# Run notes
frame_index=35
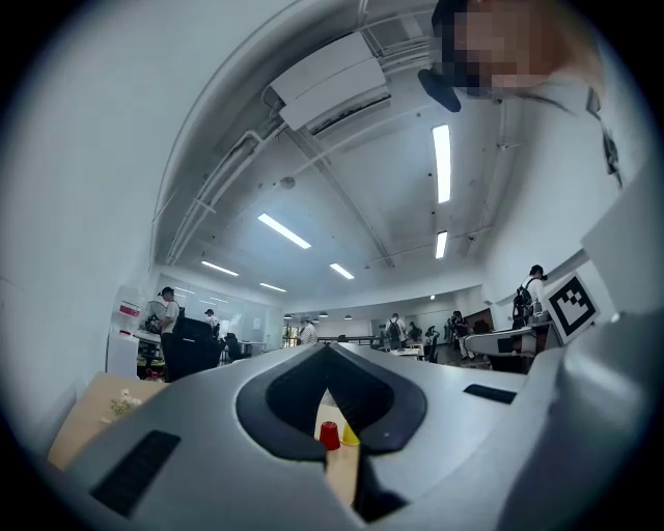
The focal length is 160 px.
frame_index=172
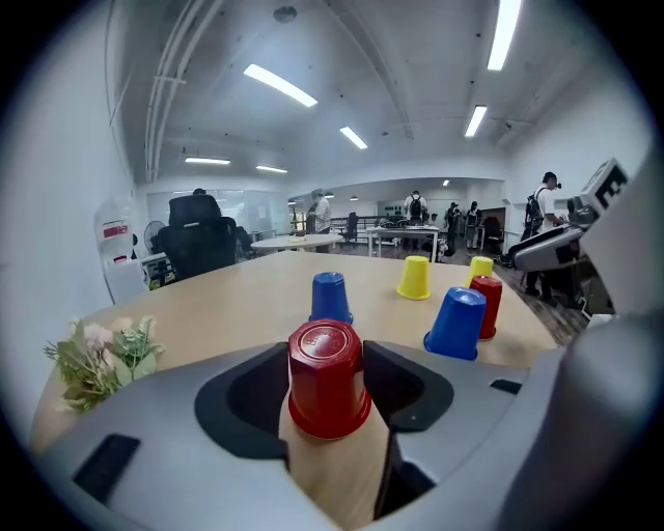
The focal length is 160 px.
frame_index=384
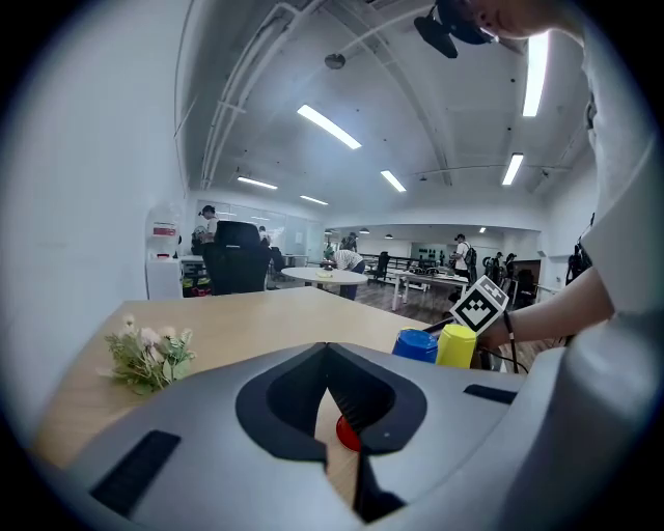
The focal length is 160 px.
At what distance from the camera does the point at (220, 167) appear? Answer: I'd say 3.68 m.
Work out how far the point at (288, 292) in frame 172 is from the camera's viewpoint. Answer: I'd say 0.37 m.
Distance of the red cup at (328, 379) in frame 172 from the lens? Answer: I'd say 0.08 m.
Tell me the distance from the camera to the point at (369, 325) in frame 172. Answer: I'd say 0.23 m.
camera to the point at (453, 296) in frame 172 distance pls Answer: Close to 0.14 m.
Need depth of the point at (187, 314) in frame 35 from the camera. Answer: Somewhere near 3.58 m.
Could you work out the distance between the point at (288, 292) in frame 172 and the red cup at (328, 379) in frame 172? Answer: Around 0.31 m.
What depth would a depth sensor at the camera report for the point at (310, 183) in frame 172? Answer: Its depth is about 5.70 m.
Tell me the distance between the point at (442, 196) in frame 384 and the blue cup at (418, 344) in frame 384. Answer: That's roughly 5.47 m.
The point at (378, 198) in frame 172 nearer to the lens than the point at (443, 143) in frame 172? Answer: no
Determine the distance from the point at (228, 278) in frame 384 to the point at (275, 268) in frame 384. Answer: 3.84 m or so.
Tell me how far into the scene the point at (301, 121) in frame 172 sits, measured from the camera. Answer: It's roughly 3.15 m from the lens.
